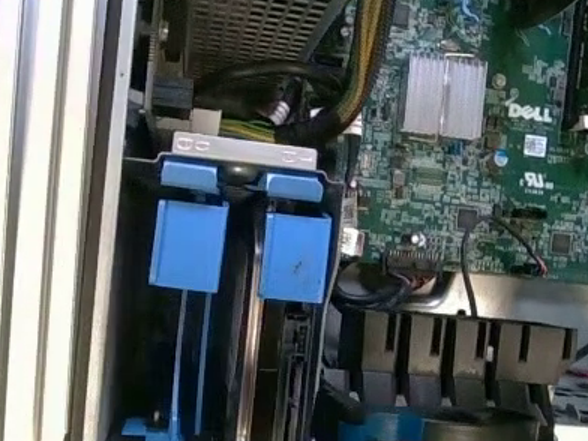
[request] Please tell me the depth of the disk at pixel (272, 357) as seen from the camera. (Unit: centimetres) A rough figure will do. Just the number.
[reply] 19
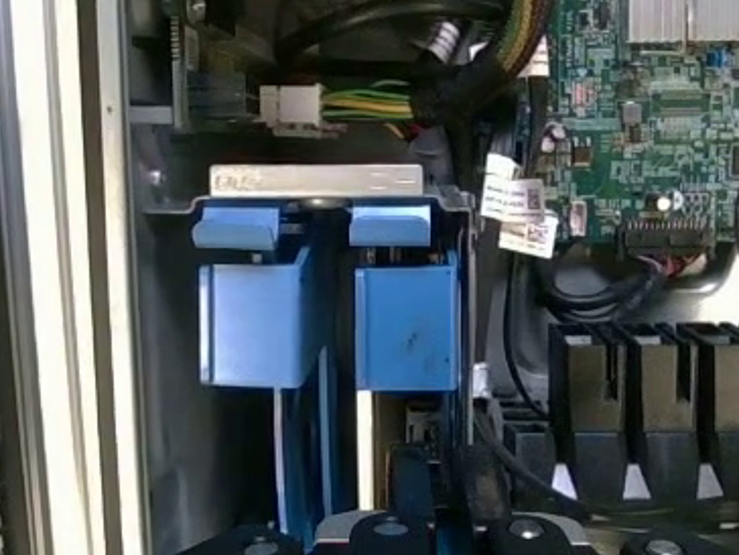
[request] Please tell me the depth of the disk at pixel (407, 330) as seen from the camera. (Unit: centimetres) A rough figure will do. Just the number.
[reply] 17
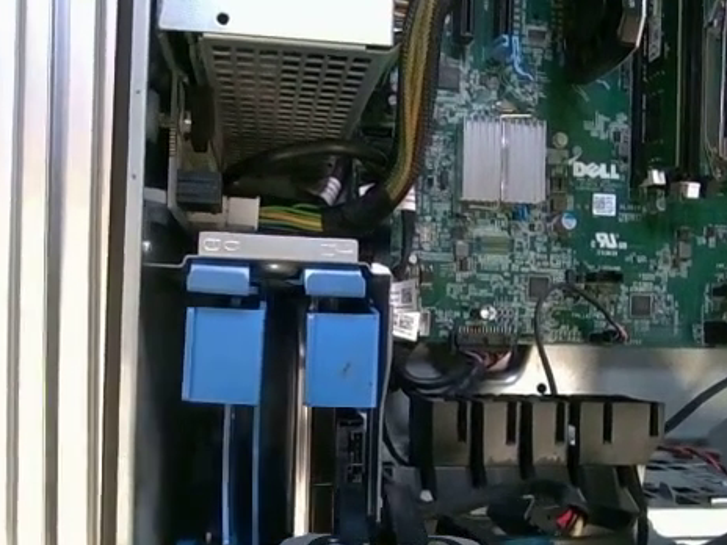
[request] Please tell me the depth of the disk at pixel (342, 359) as seen from the camera. (Unit: centimetres) A rough figure will do. Just the number.
[reply] 17
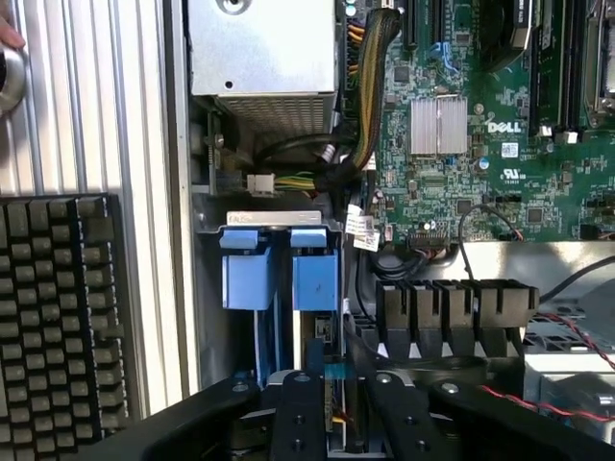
[request] Please tell me the depth of the blue-framed metal disk at pixel (315, 283) as seen from the camera. (Unit: centimetres) A rough figure will do. Just the number.
[reply] 18
